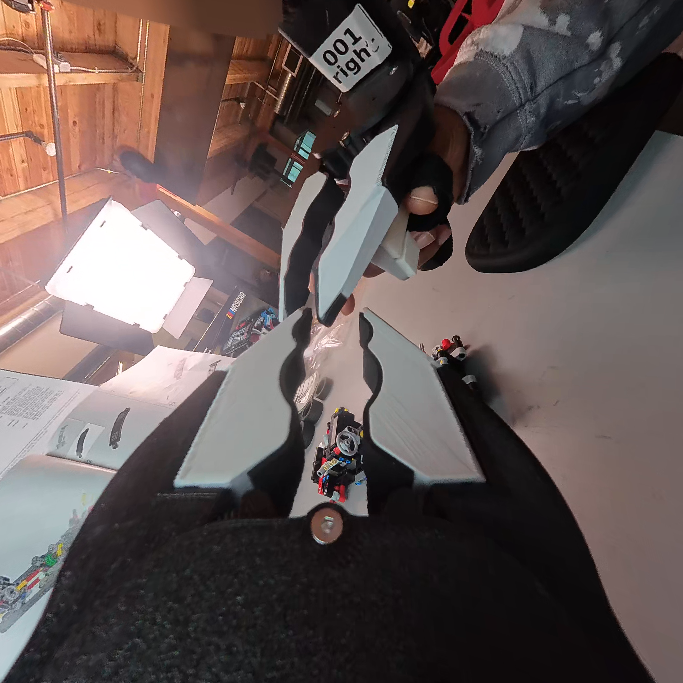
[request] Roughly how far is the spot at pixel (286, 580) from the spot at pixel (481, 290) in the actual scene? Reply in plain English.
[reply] In the real scene, the spot at pixel (286, 580) and the spot at pixel (481, 290) are separated by 0.30 m, point to point.
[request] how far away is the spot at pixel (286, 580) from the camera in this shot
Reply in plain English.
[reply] The image puts the spot at pixel (286, 580) at a depth of 0.05 m.
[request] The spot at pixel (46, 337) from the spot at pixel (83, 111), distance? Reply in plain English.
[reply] Measured in 3D, the distance from the spot at pixel (46, 337) to the spot at pixel (83, 111) is 2.44 m.
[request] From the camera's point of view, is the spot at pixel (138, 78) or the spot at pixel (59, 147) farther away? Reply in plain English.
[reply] Comparing the spot at pixel (138, 78) and the spot at pixel (59, 147), the more distant object is the spot at pixel (138, 78).
